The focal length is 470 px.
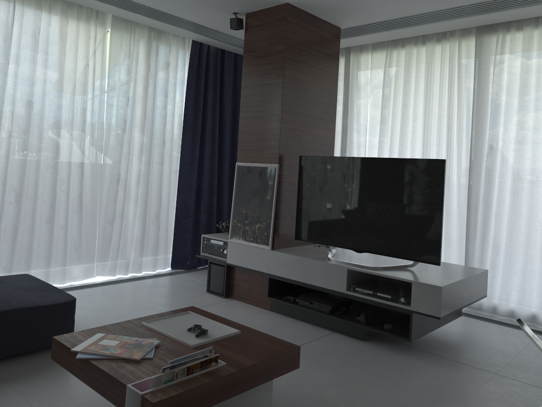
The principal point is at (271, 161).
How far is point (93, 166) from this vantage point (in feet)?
14.6

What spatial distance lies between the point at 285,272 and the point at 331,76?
6.10ft

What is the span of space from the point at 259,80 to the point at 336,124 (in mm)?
1536

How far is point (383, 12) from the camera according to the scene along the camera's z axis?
3.99m

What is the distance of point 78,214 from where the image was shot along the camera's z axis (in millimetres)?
4320

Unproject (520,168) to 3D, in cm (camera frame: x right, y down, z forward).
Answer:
(212, 6, 397)

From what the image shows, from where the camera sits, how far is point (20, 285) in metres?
3.04

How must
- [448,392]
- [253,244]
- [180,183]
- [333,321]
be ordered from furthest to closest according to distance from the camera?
[180,183], [253,244], [333,321], [448,392]

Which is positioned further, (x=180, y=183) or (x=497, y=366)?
(x=180, y=183)

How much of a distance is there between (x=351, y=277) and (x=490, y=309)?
5.28 ft

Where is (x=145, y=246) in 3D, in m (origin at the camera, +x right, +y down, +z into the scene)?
(-1.32, 0.89, 4.92)

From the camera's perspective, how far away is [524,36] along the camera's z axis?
3.99 meters

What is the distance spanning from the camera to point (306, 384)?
254cm

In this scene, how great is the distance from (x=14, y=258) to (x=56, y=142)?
1038 mm

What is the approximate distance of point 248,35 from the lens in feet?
13.7

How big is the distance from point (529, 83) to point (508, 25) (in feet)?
1.89

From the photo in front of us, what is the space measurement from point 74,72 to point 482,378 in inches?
157

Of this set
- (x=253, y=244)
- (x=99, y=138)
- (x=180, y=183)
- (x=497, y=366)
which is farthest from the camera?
(x=180, y=183)

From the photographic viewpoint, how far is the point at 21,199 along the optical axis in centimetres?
394

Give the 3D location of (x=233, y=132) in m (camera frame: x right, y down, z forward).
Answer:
(-0.46, -0.36, 5.78)

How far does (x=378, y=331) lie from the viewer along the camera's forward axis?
10.2ft

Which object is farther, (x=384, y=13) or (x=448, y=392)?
(x=384, y=13)
